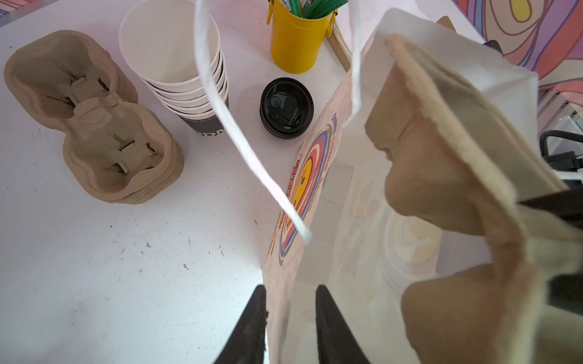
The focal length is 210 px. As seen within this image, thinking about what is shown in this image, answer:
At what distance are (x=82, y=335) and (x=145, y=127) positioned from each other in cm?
28.5

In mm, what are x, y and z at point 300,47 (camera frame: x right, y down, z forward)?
(14, -208, 348)

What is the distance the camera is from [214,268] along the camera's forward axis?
334mm

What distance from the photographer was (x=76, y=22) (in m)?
0.36

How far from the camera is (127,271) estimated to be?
12.36 inches

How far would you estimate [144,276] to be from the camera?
0.32m

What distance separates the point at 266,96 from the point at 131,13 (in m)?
0.19

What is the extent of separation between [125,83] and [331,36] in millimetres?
359

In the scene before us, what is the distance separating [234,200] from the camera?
0.35m

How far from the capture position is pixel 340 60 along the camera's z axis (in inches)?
16.80

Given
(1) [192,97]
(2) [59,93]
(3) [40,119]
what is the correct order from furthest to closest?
(2) [59,93] → (3) [40,119] → (1) [192,97]

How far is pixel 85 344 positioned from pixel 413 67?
0.47 metres

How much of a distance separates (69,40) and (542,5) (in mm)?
855

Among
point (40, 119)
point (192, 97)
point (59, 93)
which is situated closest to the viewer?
point (192, 97)

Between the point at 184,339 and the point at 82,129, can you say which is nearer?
the point at 82,129

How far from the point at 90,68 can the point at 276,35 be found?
27.4cm

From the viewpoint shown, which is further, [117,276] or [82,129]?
[117,276]

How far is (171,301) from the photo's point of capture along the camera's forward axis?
1.043 ft

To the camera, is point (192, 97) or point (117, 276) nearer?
point (192, 97)

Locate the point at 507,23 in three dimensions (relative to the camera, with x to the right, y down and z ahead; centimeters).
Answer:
(51.7, -35.5, 50.6)

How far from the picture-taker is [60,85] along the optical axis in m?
0.28

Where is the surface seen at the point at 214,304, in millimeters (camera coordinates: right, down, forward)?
(-118, 176, 327)

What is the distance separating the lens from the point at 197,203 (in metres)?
0.34
